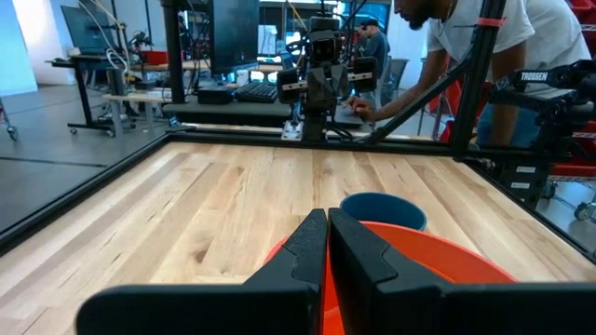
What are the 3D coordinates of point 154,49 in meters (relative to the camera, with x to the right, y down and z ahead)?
(-2.106, -1.736, 4.301)

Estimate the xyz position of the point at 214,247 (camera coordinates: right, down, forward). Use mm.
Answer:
(-109, 97, 383)

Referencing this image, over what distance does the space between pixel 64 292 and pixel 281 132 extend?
0.598 metres

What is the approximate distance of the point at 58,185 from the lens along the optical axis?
252.9 cm

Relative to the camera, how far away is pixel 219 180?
0.564m

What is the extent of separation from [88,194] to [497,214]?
2.201ft

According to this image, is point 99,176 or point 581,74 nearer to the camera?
point 99,176

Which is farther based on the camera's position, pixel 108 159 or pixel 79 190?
pixel 108 159

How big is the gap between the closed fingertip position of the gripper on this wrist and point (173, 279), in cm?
28.1

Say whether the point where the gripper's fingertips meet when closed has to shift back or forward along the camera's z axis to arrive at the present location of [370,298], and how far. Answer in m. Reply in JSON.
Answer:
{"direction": "back", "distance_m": 0.048}

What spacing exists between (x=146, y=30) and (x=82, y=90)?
52.68 inches

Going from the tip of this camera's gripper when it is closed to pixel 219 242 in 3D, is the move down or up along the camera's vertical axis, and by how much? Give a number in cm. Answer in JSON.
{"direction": "down", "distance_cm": 7.4}

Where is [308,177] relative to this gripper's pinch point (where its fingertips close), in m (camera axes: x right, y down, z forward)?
(0.006, -0.006, 0.487)

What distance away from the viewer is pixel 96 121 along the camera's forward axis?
373.8 centimetres

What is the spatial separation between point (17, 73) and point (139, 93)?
3.762m

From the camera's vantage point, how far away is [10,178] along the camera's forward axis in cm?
260.5

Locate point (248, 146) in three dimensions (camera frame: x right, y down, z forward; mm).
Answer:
(-131, -60, 756)

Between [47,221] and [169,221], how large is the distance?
6.26 inches

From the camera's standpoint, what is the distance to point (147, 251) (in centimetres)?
36.7

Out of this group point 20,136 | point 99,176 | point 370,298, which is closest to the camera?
point 370,298

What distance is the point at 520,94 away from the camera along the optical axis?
719mm

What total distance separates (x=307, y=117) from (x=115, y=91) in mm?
2722

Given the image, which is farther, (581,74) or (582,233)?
(582,233)

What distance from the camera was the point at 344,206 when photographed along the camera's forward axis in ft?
0.963

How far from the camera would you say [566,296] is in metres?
0.035

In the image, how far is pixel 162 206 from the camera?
1.534ft

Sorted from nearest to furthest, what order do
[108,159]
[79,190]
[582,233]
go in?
[79,190] → [582,233] → [108,159]
